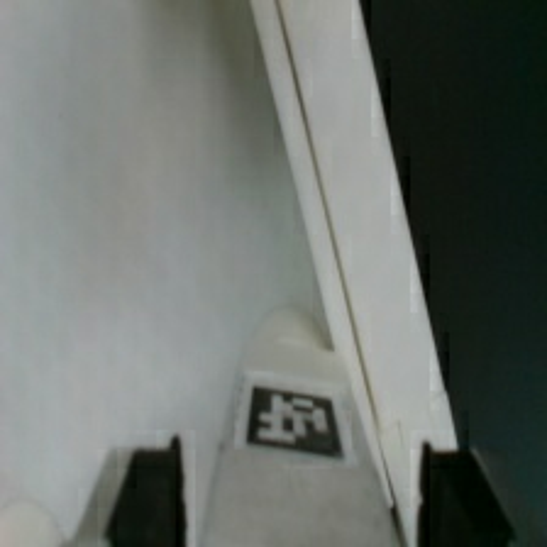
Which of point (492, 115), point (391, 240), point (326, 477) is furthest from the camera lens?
point (492, 115)

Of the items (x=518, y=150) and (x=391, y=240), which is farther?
(x=518, y=150)

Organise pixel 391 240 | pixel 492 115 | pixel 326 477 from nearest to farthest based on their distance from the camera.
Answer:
pixel 326 477 → pixel 391 240 → pixel 492 115

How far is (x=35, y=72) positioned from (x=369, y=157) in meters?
0.121

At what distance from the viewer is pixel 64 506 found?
0.512 ft

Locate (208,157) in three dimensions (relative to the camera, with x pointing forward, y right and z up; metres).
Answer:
(0.142, -0.025, 0.023)

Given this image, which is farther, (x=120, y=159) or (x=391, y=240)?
(x=120, y=159)

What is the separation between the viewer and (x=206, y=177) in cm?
14.2

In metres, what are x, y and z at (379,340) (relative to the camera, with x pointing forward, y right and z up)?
(0.118, 0.031, -0.012)

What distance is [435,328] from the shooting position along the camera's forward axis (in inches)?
5.74

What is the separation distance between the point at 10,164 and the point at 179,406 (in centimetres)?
8.1

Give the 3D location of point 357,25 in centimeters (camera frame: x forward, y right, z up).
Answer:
(11.0, 2.3, 3.9)

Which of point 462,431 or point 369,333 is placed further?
point 462,431

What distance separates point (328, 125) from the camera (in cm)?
11.3

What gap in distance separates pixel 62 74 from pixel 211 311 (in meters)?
0.073

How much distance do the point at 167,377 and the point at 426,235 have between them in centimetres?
10.3

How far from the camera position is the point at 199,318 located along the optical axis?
0.147m

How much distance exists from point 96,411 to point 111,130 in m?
0.062

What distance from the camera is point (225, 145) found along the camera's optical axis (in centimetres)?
14.1

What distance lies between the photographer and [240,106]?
140 millimetres

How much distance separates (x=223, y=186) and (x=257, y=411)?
7.4cm

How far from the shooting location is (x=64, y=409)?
152 mm

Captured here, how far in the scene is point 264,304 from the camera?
14.6 cm
